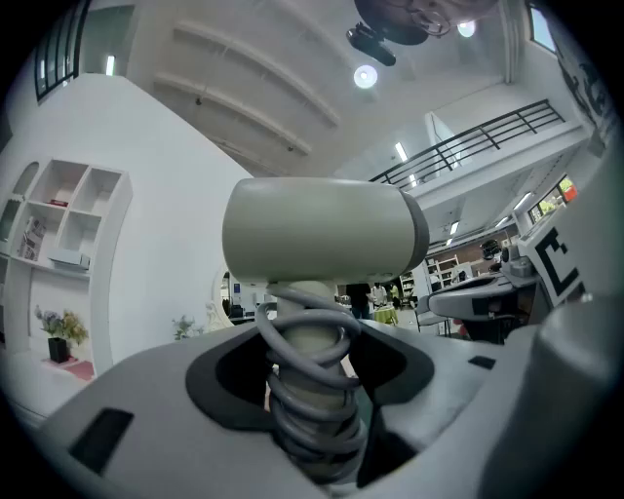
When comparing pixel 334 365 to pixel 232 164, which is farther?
pixel 232 164

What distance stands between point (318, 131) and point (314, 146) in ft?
1.837

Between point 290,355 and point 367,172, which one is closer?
point 290,355

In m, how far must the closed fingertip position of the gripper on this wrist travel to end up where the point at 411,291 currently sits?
7.217

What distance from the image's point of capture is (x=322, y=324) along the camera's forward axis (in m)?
0.083

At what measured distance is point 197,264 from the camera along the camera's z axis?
2.809 feet

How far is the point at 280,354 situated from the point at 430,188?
3335 mm

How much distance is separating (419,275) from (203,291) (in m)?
2.995

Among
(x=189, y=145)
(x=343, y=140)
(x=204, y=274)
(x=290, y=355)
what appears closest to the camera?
(x=290, y=355)

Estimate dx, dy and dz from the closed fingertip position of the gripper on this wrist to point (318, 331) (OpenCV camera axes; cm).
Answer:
(-0.4, -0.2, -2.5)

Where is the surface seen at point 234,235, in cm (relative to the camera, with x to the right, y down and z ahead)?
(-4.6, -0.9, 8.2)

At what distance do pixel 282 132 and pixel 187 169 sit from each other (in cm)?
421.5

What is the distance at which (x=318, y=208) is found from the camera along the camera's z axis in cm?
8.7

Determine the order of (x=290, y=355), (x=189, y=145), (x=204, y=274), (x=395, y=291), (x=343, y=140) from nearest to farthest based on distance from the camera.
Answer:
(x=290, y=355), (x=204, y=274), (x=189, y=145), (x=343, y=140), (x=395, y=291)

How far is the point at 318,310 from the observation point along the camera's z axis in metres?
0.084

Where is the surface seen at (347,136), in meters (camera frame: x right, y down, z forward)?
(1.183, -3.740, 4.122)

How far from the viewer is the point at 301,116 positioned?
361.8cm

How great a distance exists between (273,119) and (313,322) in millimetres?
5511

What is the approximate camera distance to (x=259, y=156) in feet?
15.142

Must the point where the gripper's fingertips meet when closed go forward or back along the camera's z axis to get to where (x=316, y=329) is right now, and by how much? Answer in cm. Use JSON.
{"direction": "back", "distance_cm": 2.5}

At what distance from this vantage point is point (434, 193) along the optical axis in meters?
2.248

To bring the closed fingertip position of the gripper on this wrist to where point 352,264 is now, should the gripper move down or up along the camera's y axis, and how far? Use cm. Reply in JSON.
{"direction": "up", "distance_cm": 4.4}

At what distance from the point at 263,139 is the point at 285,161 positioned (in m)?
1.108

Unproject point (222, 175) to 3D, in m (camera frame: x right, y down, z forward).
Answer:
(-0.844, -0.702, 1.194)

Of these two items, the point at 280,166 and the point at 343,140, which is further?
the point at 280,166

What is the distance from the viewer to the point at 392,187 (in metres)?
0.098

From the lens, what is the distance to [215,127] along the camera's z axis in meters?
3.246
